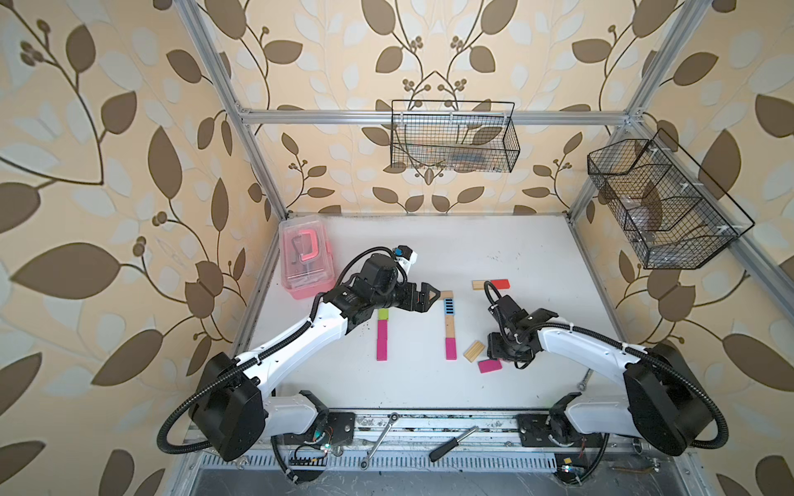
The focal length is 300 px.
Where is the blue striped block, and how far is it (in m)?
(450, 306), 0.956 m
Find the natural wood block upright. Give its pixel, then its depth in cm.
(449, 319), 93.5 cm
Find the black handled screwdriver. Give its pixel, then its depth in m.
(444, 448), 0.721 m
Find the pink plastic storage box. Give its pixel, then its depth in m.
(307, 266), 0.969 m
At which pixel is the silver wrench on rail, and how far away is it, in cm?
(364, 463), 70.2 cm
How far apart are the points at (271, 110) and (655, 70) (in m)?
1.092
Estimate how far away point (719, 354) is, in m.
0.669
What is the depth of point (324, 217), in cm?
123.5
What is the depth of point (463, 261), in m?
1.091
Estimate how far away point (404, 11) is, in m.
0.746
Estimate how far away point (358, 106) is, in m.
0.925
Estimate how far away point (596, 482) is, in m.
0.687
